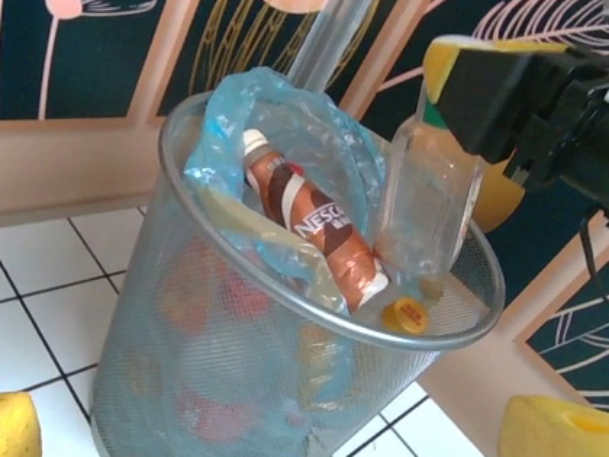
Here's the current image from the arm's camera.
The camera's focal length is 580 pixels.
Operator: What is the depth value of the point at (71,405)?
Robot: 49.4 cm
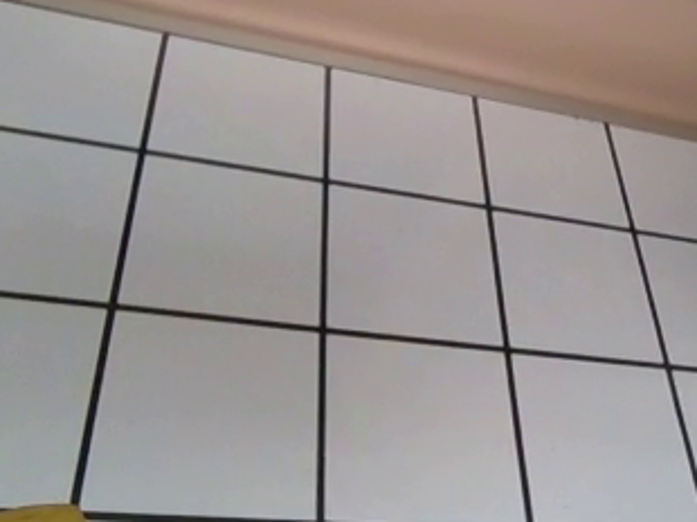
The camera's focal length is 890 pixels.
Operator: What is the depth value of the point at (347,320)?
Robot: 46.3 cm
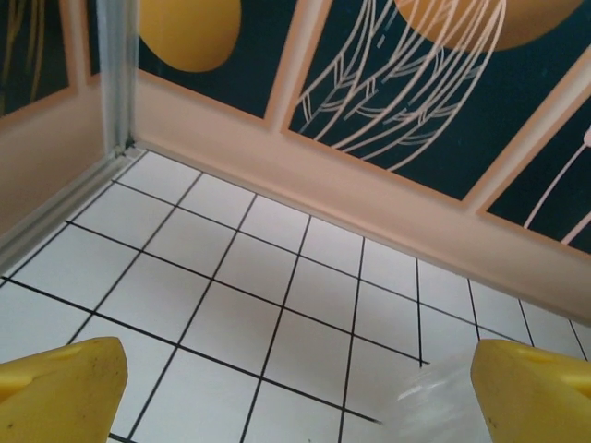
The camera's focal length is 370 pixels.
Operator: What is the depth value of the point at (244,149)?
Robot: 62.7 cm
